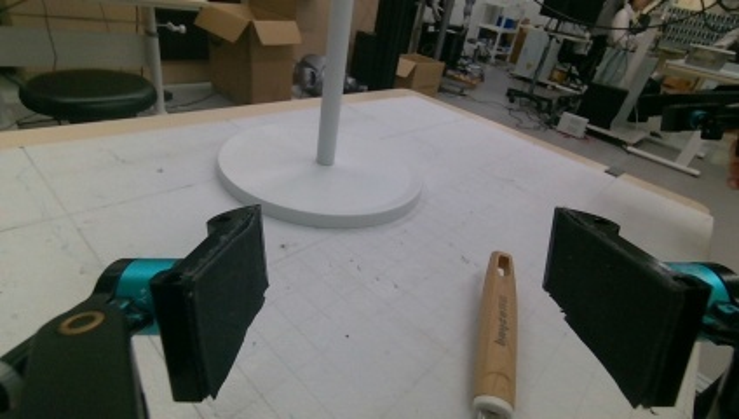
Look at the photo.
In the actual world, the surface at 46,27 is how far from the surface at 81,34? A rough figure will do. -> About 1 ft apart.
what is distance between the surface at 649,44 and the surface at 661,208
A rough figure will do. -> My estimate is 11 ft.
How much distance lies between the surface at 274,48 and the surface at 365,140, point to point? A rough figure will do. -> That's roughly 6 ft.
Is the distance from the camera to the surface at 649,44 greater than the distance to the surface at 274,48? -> Yes
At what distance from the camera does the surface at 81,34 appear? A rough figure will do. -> Roughly 5 ft from the viewpoint.
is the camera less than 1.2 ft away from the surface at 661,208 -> No
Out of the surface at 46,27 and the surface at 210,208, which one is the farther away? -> That's the surface at 46,27.
